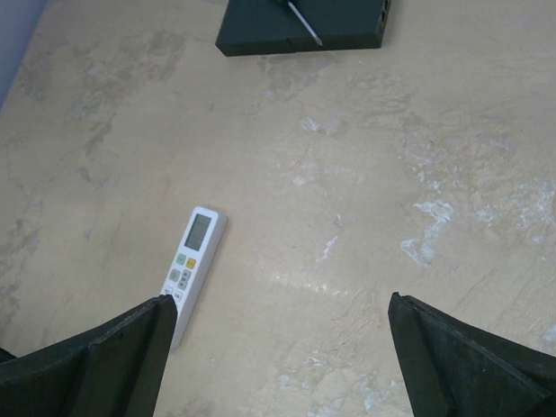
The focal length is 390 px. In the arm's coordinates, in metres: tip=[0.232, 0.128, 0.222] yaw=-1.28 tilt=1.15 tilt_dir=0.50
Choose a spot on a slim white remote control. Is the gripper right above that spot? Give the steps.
Slim white remote control: pixel (199, 243)
Going straight down, the gripper lands at: (389, 316)
Offset right in the image ≈ -0.187 m
Offset up in the image ≈ 0.078 m
Image right, in the arm's axes = (cos(yaw), sin(yaw)) = (cos(-1.28), sin(-1.28)) = (0.287, -0.958)
Image up, in the arm's axes = (-sin(yaw), cos(yaw)) = (0.958, 0.287)
Move = offset right × image right + offset up × image up = -0.187 × (0.287, -0.958) + 0.078 × (0.958, 0.287) = (0.021, 0.202) m
Target = tip + move = (0.232, 0.128) + (0.021, 0.202) = (0.253, 0.330) m
Length of the move = √(0.021² + 0.202²) = 0.203 m
Lined up (within 0.02 m)? 0.203 ≥ 0.02, so no
